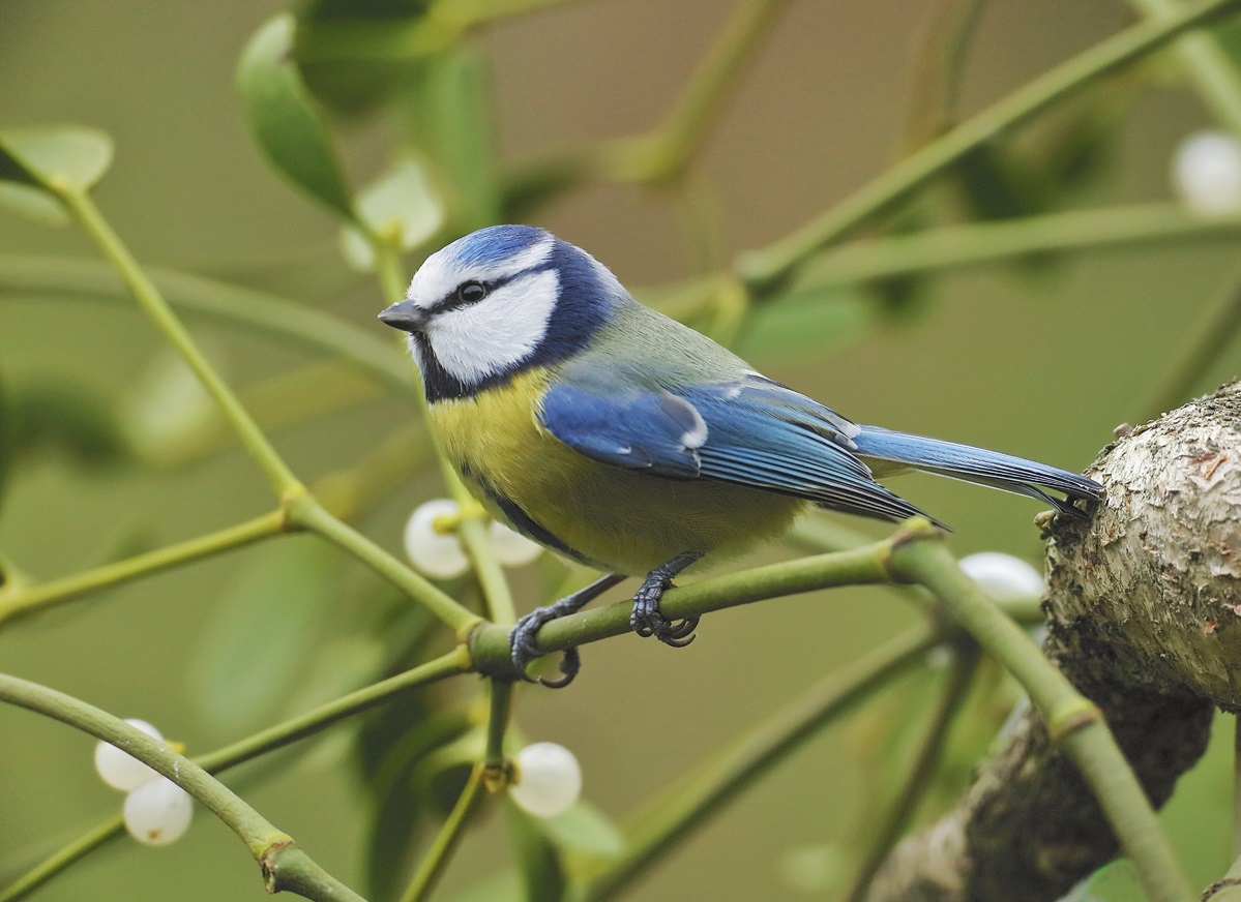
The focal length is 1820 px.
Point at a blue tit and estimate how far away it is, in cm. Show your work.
Pixel: (638, 424)
Edge pixels: (380, 316), (1080, 514)
Size in pixels = sqrt((1080 - 380)^2 + (514 - 316)^2) = 727 px
Actual size: about 11.4 cm
Distance = focal length * actual size / size in pixels = 1820 * 11.4 / 727 = 28.5 cm
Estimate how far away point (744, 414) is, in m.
0.284
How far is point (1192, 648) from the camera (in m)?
0.221
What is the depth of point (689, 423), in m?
0.280
